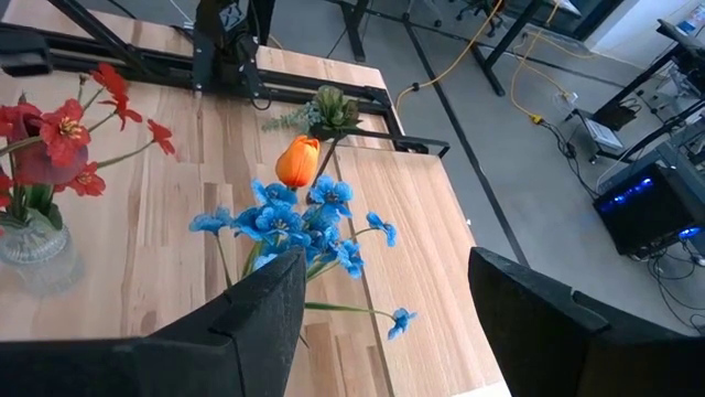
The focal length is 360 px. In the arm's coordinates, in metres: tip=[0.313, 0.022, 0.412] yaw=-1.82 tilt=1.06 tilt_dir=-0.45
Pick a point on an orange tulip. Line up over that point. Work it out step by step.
Orange tulip: at (297, 163)
Going straight down, the gripper lands: below the picture
Error right in the picture ≈ -0.020 m
Error up in the picture ≈ 0.150 m
Picture right, in the arm's axes = (cos(yaw), sin(yaw)) = (cos(-1.82), sin(-1.82)) = (-0.247, -0.969)
Picture up, in the arm's axes = (-sin(yaw), cos(yaw)) = (0.969, -0.247)
Move = error right × picture right + error up × picture up = -0.020 × (-0.247, -0.969) + 0.150 × (0.969, -0.247) = (0.150, -0.018) m
New position = tip + move = (0.313, 0.022) + (0.150, -0.018) = (0.463, 0.004) m
Length of the move = √(0.150² + (-0.018)²) = 0.151 m
Lined up before moving (within 0.02 m)? 0.151 ≥ 0.02, so no
